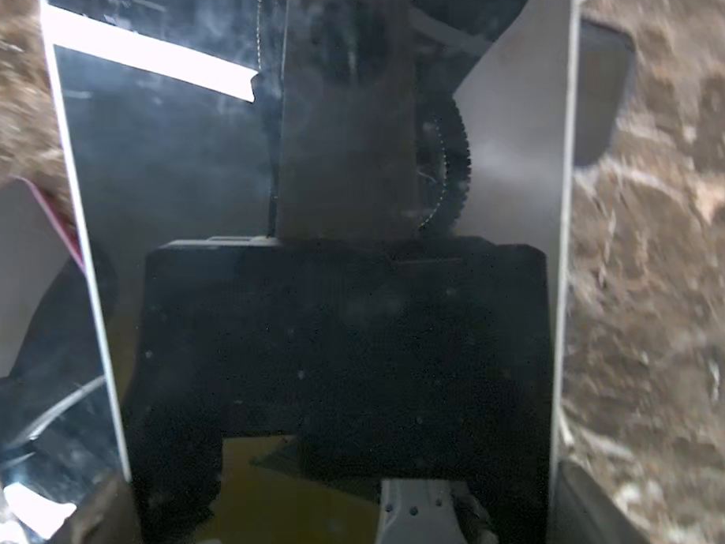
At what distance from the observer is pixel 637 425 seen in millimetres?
221

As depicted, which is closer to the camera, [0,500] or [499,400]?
[499,400]

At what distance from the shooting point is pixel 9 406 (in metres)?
0.228

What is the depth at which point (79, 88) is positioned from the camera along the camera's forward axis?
0.233 feet

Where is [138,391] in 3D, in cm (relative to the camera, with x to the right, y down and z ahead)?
(-3.5, 1.7, 8.5)

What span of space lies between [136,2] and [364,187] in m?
0.040

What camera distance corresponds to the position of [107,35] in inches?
2.71

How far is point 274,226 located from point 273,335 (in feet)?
0.052

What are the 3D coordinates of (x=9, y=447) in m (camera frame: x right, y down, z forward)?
(-0.147, 0.066, 0.226)

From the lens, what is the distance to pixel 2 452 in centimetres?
22.6

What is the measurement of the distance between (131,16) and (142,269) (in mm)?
34

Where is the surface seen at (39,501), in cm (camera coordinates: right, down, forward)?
(-13.1, 8.5, 22.4)

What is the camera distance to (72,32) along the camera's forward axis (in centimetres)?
6.8

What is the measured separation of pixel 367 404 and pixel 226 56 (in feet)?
0.173

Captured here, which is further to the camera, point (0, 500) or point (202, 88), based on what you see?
point (0, 500)

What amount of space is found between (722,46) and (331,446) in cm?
27.2

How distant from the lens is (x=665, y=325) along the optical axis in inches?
8.94

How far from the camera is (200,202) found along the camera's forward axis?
77 millimetres

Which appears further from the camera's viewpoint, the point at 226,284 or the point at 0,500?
the point at 0,500

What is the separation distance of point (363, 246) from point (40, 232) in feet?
0.737

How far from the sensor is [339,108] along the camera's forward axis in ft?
0.236
